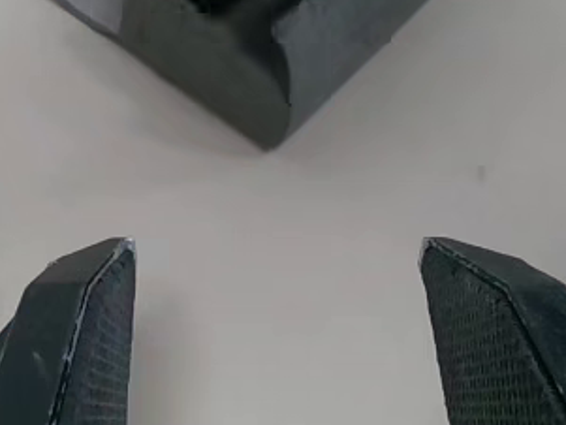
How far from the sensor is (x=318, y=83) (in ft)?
0.604

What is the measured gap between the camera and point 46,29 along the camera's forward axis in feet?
0.677

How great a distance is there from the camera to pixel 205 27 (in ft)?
0.572

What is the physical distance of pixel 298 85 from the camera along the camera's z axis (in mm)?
175

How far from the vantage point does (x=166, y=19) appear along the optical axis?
0.181 m

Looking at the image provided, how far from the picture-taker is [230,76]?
18.0 cm

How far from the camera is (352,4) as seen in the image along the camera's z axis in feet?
0.613

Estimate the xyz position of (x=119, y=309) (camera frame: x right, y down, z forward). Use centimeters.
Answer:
(-2.2, 1.3, 9.7)

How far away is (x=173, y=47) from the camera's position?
0.608ft

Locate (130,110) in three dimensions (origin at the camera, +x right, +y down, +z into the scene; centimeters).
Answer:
(-4.2, -2.8, 19.9)

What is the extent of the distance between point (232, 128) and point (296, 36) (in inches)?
1.59

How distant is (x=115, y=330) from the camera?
0.091 metres

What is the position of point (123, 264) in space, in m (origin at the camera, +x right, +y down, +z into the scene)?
(-0.023, 0.007, 0.103)
